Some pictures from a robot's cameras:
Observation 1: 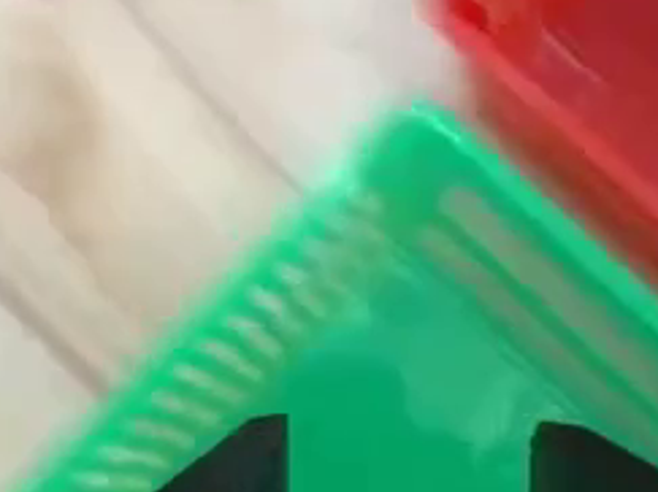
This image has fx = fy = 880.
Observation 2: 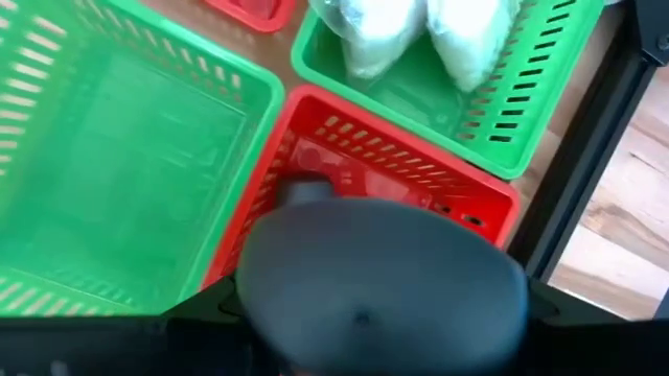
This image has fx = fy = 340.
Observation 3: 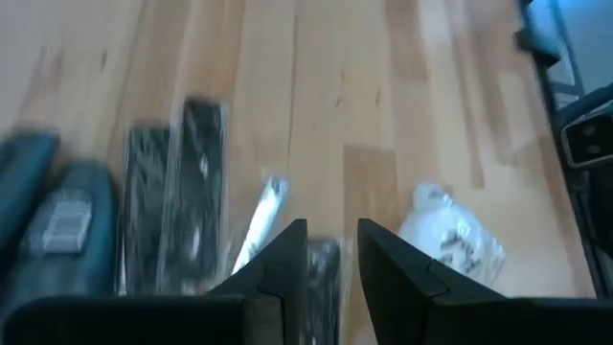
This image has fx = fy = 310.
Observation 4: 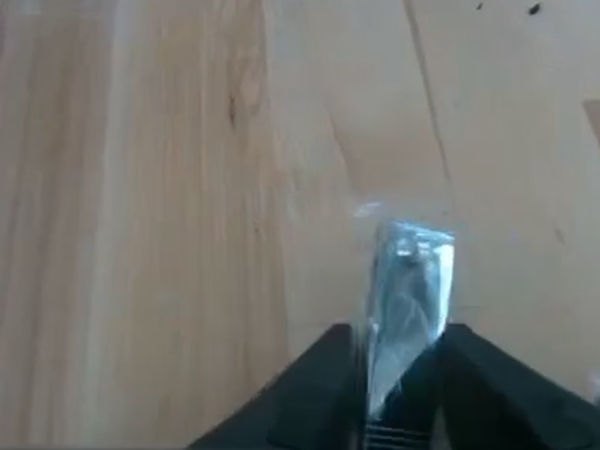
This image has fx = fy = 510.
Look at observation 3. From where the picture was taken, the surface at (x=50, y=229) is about 6.0 in away.
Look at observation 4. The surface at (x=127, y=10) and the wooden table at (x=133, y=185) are 2.5 in apart.
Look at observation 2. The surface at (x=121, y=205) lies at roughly 6.9 in from the camera.
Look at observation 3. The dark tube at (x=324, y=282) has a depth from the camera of 8.1 in.
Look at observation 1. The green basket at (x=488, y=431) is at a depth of 8.3 in.
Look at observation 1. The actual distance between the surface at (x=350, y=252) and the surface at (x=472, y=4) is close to 2.2 in.
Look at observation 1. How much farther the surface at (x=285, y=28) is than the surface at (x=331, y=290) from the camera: 1.3 in.
